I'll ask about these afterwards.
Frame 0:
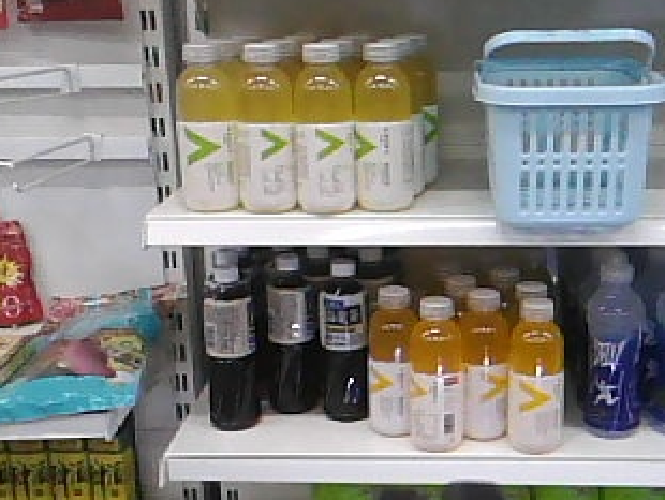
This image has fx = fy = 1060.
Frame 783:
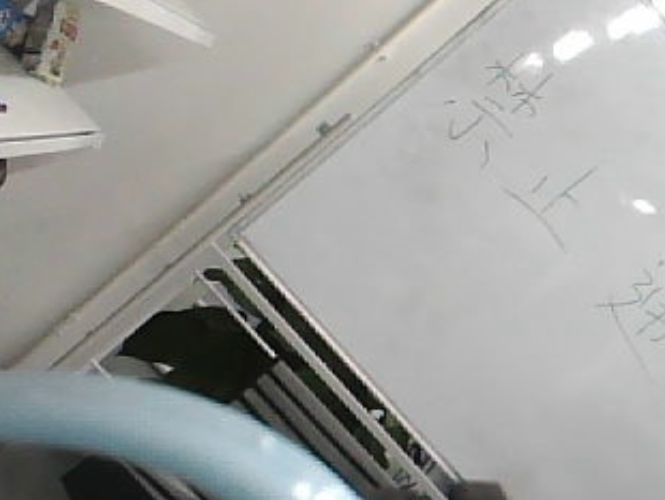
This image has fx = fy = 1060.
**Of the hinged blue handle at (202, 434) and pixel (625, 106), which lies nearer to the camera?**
hinged blue handle at (202, 434)

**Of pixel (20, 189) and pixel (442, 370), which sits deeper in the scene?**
pixel (20, 189)

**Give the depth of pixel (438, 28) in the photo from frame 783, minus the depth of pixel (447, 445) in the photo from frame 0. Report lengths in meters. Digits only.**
1.07

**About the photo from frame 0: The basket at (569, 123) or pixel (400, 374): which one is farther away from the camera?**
pixel (400, 374)

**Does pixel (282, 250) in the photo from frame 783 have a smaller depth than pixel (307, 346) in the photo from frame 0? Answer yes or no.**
no

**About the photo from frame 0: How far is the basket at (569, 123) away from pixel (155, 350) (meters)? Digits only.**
0.70

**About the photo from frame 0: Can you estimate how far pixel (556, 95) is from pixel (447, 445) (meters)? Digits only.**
0.45

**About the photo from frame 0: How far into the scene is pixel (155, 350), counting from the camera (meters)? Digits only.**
1.49

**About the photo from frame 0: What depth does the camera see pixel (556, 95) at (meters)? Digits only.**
1.04

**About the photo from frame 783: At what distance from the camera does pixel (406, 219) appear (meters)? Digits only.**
1.97

